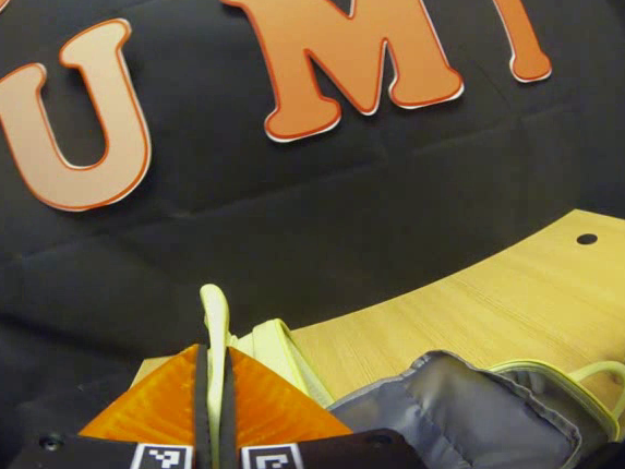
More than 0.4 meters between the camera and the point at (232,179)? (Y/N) Y
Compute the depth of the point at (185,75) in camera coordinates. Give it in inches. approx. 18 inches
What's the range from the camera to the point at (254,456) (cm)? approx. 7 centimeters
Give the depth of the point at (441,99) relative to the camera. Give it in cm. approx. 57 centimeters
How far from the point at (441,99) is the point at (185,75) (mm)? approx. 451 millimeters
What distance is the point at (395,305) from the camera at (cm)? approx. 71 centimeters
